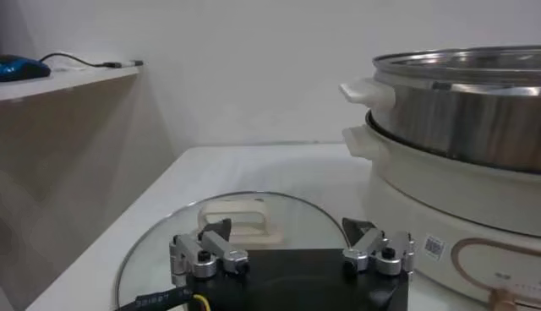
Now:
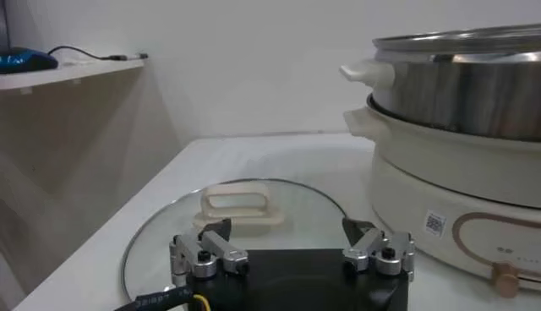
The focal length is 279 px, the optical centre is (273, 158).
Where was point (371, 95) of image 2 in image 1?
[370, 114]
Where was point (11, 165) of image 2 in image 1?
[1, 172]
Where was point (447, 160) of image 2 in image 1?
[446, 185]
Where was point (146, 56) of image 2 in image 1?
[141, 63]
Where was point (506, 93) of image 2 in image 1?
[506, 124]
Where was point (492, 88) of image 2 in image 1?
[492, 118]
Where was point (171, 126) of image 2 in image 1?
[166, 134]
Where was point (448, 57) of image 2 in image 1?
[447, 85]
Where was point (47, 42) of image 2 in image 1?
[40, 47]
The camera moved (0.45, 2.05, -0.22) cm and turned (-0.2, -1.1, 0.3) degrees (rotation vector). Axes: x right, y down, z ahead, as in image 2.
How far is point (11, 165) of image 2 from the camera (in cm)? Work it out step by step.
In image 1: (1, 172)
Lens distortion: small
Corrected for the turn = (1, 172) rotated by (0.2, 1.1, -0.3) degrees = (11, 172)
Disparity in y = 172 - 165 = 7 px, too small to triangulate
Estimated depth ~ 79.5 cm
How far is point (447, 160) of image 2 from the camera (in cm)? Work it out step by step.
In image 1: (446, 185)
Lens distortion: small
Corrected for the turn = (446, 185) rotated by (0.2, 1.1, -0.3) degrees = (454, 183)
Disparity in y = 183 - 160 = 23 px
Pixels from centre = 183 - 158 = 25 px
Depth = (focal length * move down - pixels from centre * move ahead) / disparity = (279 * 2.05 - 25 * (-0.22)) / 23 = (571.95 - (-5.5)) / 23 = 577.45 / 23 = 25.1 cm
